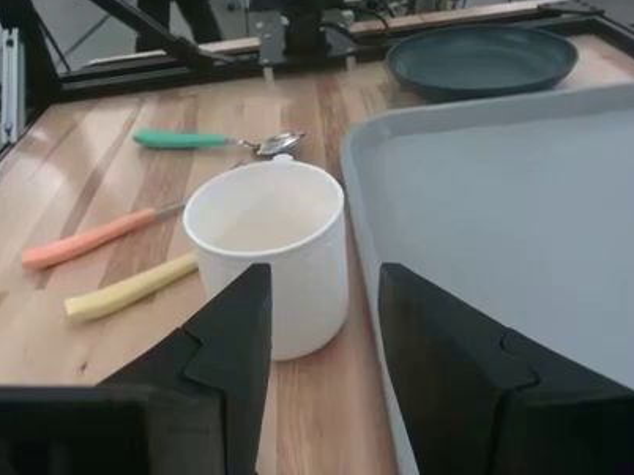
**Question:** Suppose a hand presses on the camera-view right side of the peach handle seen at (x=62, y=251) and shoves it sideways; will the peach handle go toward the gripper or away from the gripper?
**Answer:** Away from the gripper.

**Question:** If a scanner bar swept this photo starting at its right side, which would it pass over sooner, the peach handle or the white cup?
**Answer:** The white cup.

